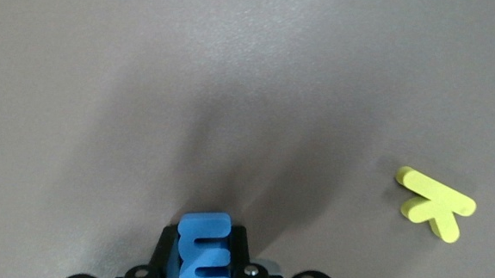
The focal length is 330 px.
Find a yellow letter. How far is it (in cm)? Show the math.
Pixel: (436, 204)
Endpoints: (417, 222), (441, 182)
Size in the image = √((441 - 417)² + (222 - 182)²) = 47 px
Physical size ≈ 2.0 cm
Depth = focal length · physical size / size in the image = 330 · 2.0 / 47 = 14.0 cm
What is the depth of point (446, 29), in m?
0.141
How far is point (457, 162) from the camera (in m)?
0.146
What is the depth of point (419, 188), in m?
0.140
